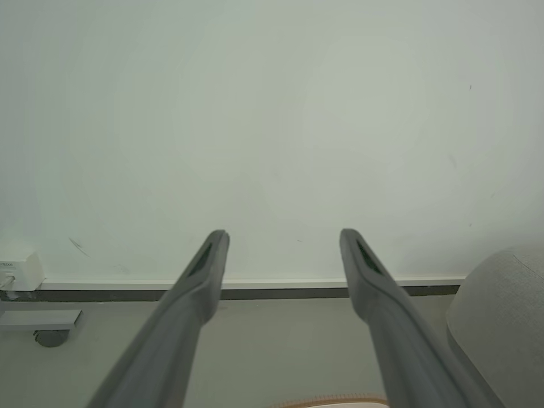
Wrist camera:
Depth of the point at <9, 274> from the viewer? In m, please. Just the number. 0.619
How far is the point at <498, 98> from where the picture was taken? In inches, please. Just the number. 23.9
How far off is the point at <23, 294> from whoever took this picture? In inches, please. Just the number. 25.7
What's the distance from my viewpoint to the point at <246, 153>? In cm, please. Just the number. 60.7
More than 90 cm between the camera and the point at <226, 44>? no
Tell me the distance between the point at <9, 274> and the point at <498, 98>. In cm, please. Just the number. 118.9
